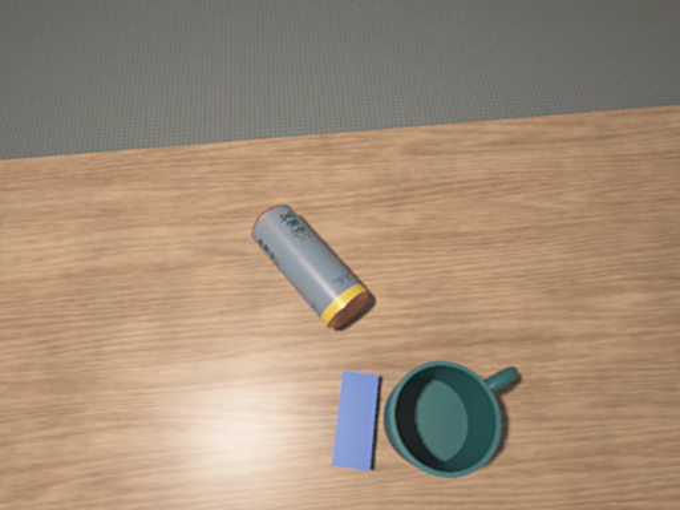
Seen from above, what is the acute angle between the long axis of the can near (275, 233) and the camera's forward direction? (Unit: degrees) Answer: ~37°.
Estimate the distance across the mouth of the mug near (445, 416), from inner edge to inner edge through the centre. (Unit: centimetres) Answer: ~7.7 cm.
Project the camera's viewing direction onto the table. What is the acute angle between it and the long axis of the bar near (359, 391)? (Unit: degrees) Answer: ~10°.
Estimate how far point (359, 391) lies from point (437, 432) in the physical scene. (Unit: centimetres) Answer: ~8.1 cm.
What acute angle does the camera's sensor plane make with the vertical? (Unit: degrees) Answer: ~68°.
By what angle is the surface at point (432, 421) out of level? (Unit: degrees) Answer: ~0°.
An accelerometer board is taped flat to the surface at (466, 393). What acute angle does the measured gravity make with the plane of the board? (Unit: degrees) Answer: ~1°.
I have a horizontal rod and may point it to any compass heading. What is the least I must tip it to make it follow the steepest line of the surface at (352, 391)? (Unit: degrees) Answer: ~0°.
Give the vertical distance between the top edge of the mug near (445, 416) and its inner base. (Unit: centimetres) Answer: ~8.4 cm.
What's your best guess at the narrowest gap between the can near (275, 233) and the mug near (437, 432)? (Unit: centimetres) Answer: ~7.9 cm.
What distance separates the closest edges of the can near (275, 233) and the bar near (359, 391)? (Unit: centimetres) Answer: ~4.1 cm.
